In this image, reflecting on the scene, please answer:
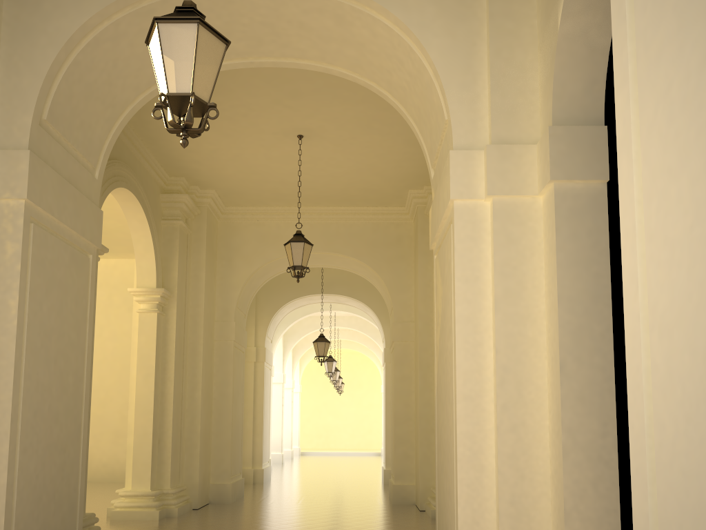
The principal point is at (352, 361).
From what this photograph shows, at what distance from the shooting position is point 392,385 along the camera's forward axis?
14.0m

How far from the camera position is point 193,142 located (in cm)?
1054

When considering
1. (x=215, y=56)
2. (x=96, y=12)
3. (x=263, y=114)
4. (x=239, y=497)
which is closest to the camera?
(x=215, y=56)

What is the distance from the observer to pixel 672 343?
4.97 ft

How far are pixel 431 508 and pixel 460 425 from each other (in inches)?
270

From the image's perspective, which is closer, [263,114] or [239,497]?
[263,114]

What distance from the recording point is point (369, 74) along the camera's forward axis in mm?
6347

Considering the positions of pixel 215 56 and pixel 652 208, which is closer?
pixel 652 208

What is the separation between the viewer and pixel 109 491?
50.2 ft

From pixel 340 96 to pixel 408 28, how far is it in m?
4.03

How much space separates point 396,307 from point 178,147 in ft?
18.4

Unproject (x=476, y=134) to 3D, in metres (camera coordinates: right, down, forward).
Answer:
(1.04, -1.91, 5.10)

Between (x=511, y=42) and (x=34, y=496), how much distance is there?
18.5 ft

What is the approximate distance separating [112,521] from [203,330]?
13.6 feet

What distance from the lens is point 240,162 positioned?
1133cm

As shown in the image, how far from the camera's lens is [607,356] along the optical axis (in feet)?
14.7

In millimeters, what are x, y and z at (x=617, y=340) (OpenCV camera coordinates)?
(1939, -153, 4428)

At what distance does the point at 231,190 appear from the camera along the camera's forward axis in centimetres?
1271

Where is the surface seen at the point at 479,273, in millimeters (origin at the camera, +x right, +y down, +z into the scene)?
(1041, -722, 4970)

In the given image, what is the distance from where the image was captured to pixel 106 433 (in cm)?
1781

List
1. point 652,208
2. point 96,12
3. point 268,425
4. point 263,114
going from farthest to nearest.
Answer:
point 268,425 → point 263,114 → point 96,12 → point 652,208

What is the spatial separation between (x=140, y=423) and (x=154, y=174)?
468 cm

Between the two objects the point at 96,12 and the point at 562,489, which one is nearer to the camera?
the point at 562,489
